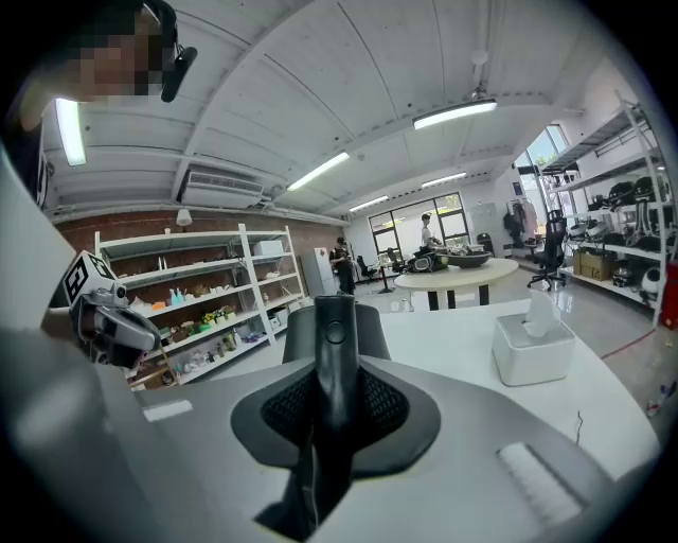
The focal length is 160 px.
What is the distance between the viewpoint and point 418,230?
4572 mm

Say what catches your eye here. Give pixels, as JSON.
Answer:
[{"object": "handle", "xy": [334, 340]}]

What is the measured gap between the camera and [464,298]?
87.64 inches

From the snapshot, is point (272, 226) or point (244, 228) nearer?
point (244, 228)

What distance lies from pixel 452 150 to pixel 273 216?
4332 mm

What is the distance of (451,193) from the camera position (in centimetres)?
384.5

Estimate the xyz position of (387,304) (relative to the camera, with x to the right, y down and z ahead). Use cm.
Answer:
(94.2, 56.5, 306.7)

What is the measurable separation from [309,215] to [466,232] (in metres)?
4.563

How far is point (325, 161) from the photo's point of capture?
2.030 metres

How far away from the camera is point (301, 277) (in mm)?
4078

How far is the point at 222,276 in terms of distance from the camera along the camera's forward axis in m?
2.395

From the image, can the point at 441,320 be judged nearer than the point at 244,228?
Yes

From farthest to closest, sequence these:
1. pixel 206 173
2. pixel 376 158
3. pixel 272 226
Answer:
pixel 272 226
pixel 376 158
pixel 206 173

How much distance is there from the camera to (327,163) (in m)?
2.065

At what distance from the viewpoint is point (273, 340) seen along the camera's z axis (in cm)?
241.0

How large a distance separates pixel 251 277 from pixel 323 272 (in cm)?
195.0

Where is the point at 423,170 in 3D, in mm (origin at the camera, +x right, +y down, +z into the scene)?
(1966, -2496, 3109)

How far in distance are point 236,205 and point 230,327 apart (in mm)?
2157
